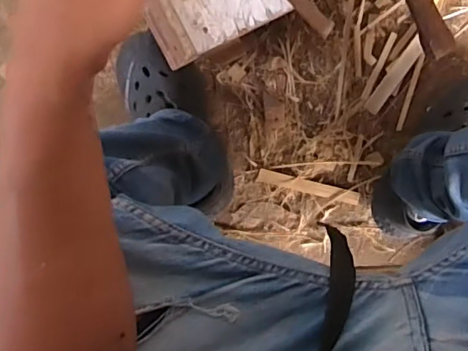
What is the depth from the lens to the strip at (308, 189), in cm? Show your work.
Edges: (258, 174), (360, 200)
Physical size parallel to the image plane ≈ 16.7 cm
Size in pixels = sqrt((360 - 258)^2 + (200 - 174)^2) = 105 px
Focal length ≈ 500 px
Depth = focal length * physical size / size in pixels = 500 * 16.7 / 105 = 79.5 cm
